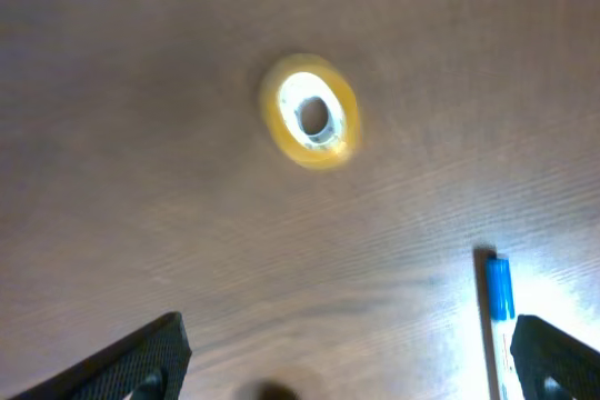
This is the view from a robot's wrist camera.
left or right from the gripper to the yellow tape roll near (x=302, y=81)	left
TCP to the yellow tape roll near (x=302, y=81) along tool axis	13.5 centimeters
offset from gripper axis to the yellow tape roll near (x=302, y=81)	left by 2.8 centimeters and up by 4.7 centimeters
